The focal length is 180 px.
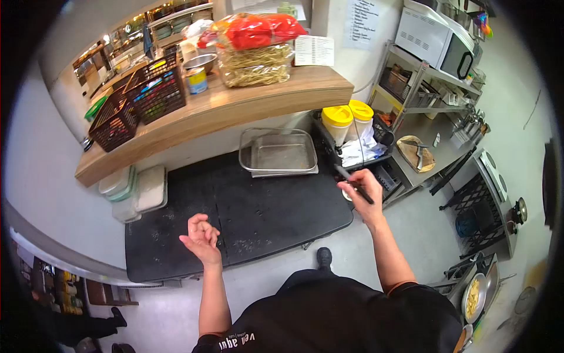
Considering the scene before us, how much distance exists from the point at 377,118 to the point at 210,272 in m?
1.159

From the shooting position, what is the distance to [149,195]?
0.760 m

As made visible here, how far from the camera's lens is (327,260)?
134.1cm

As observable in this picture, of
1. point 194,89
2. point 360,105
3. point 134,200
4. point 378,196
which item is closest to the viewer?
point 378,196

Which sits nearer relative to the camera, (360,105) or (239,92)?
(239,92)

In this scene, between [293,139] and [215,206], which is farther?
[293,139]

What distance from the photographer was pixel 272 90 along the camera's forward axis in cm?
54.6

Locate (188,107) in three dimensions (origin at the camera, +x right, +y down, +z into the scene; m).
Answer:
(-0.299, -0.250, 0.490)

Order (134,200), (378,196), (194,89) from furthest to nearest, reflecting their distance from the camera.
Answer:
(134,200)
(194,89)
(378,196)

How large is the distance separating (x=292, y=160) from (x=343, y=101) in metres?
0.433

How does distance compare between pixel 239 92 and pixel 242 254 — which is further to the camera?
pixel 242 254

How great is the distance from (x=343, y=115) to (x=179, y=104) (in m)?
0.758

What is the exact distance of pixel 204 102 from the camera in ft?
1.643

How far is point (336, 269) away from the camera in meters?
1.326

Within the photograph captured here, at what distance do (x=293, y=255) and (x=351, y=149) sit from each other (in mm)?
935

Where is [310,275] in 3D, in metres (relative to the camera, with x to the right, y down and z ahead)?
(0.089, 0.278, 0.498)

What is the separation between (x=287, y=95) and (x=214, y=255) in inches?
20.84

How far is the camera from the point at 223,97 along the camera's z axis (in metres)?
0.514

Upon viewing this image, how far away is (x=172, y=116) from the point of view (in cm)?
47.0

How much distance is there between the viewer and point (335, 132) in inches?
35.07

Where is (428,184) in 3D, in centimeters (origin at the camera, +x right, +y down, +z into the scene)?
(176.1, -0.5, 163.3)

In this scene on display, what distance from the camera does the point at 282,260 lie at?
138.4cm

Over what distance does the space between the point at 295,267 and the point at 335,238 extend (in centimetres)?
40.4
